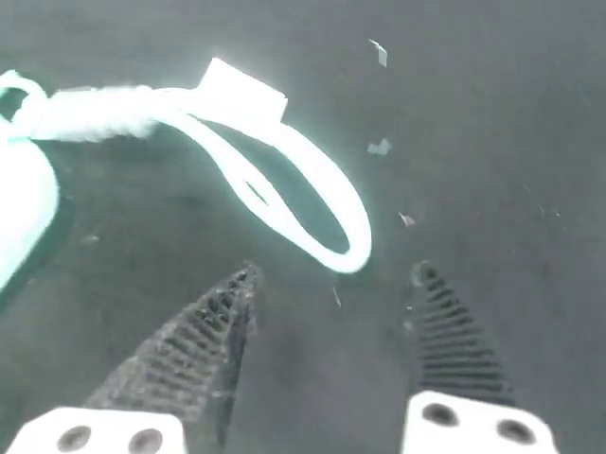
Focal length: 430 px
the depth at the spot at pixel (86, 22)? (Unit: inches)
The camera is 6.3 in from the spot at pixel (86, 22).
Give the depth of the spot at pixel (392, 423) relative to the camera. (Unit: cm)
Roughly 18.3 cm from the viewpoint.
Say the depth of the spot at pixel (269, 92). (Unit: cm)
16.8 cm.
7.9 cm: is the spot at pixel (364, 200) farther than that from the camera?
Yes
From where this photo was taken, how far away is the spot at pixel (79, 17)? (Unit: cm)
The spot at pixel (79, 17) sits about 16.0 cm away.
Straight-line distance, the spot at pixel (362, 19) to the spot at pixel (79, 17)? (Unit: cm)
I get 10.7 cm.
